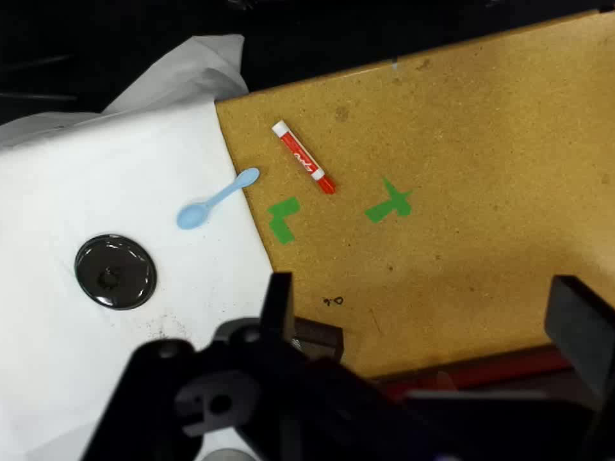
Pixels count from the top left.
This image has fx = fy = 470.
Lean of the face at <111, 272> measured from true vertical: 86°
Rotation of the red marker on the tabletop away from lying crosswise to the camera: 51°
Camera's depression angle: 70°
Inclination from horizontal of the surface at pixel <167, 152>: 1°
